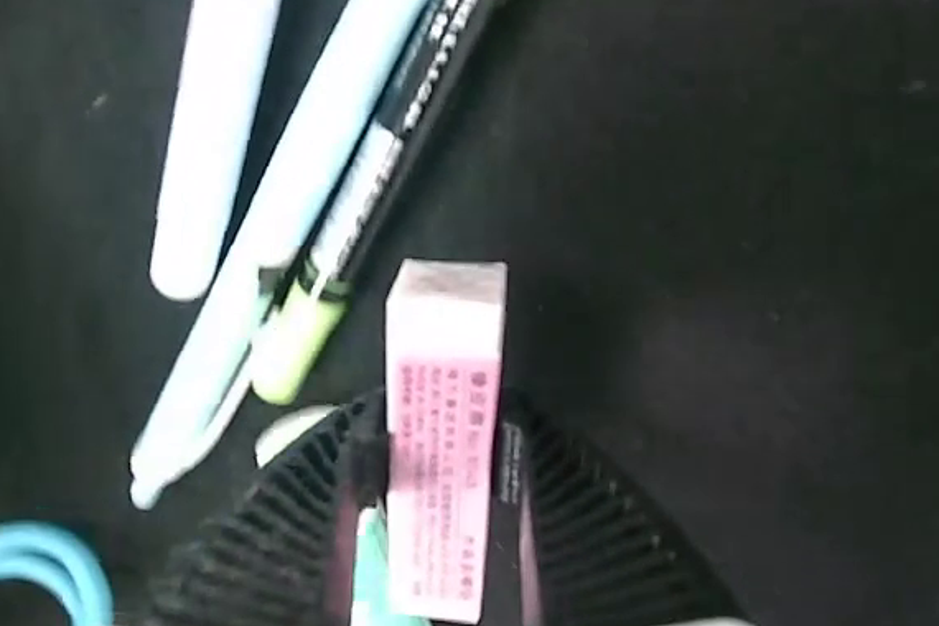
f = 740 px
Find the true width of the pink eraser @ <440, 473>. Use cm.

1.7 cm

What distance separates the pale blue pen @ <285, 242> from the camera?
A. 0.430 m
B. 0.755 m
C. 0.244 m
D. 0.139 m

D

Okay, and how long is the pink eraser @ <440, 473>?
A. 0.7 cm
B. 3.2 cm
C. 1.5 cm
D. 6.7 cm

D

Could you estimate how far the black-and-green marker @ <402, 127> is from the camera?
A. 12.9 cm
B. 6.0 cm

A

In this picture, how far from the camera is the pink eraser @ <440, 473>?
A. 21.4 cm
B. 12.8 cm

B

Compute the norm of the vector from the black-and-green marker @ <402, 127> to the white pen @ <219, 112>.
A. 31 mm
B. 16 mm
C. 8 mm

A

